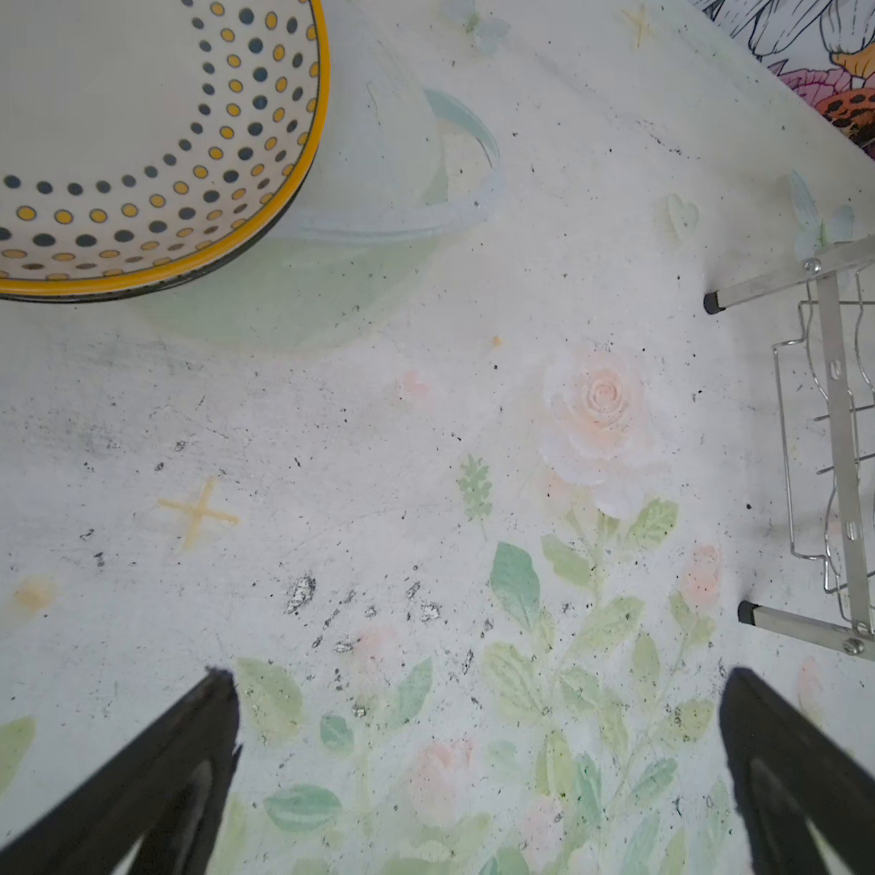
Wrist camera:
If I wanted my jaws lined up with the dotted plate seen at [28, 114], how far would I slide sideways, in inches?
Left 6.7 inches

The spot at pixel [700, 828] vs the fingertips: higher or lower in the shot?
Lower

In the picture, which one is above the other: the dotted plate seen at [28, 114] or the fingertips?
The dotted plate seen at [28, 114]

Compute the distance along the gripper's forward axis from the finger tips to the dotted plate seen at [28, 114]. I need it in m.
0.156 meters

